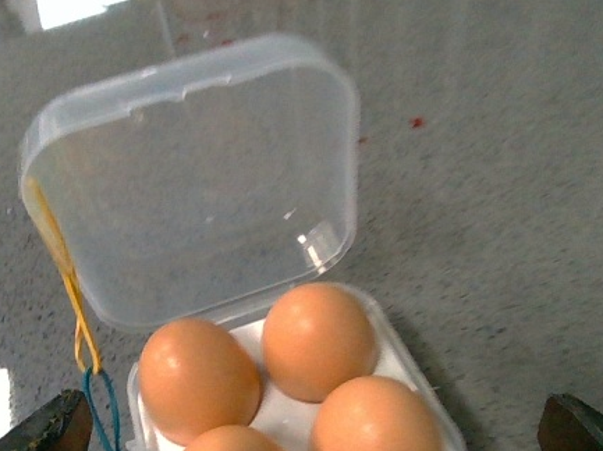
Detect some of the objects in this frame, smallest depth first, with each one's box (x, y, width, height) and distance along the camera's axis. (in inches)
1. brown egg: [138, 319, 124, 126]; 7.0 in
2. brown egg: [262, 283, 117, 119]; 7.2 in

